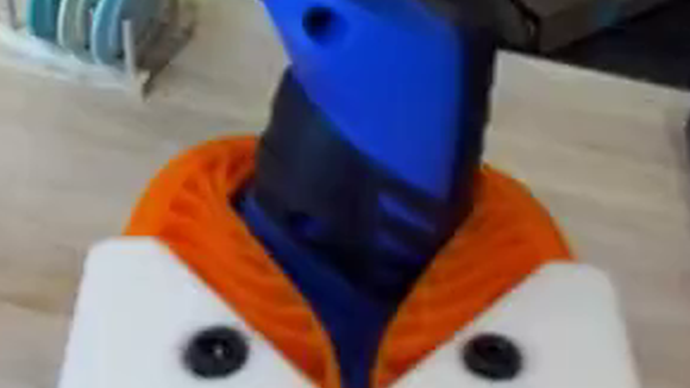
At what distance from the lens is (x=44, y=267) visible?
55.9 centimetres

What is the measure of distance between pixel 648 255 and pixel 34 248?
0.422 metres

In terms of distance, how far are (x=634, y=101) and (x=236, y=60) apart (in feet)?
1.073

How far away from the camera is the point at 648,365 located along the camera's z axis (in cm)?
58.1

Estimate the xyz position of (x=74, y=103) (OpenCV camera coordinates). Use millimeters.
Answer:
(-200, -67, 639)

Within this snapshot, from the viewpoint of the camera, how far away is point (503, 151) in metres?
0.667

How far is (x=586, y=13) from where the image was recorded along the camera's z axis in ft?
6.510

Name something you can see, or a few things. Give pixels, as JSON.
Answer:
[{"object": "blue screwdriver", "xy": [369, 79]}]

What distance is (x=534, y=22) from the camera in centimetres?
189.7

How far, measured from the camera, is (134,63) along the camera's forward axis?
63.0cm

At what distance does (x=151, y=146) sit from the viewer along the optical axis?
62.5cm

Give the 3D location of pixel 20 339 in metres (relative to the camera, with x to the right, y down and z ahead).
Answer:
(-0.196, 0.087, 0.530)

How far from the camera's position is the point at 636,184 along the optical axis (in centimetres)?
66.6

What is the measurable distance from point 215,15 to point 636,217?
367 mm
